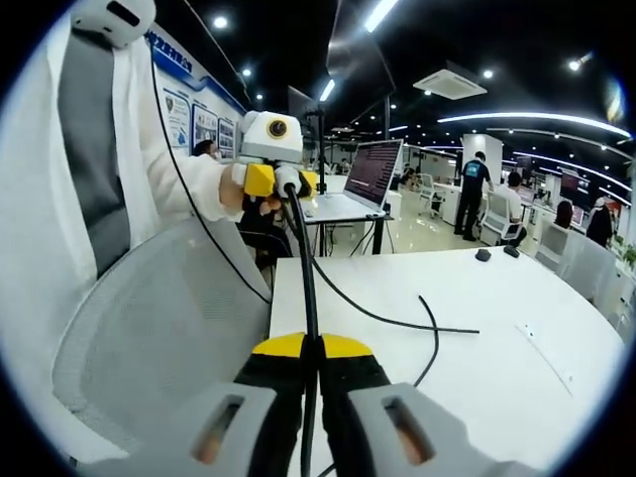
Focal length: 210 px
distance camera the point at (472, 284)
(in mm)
Roughly 512 mm from the viewpoint.
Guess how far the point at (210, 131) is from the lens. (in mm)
2543 mm.
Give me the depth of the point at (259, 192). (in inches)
Depth: 6.5 in.
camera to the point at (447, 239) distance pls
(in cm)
Somewhere near 300.2 cm.
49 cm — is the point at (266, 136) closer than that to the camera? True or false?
true
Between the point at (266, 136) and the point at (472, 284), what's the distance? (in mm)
It's about 660 mm.
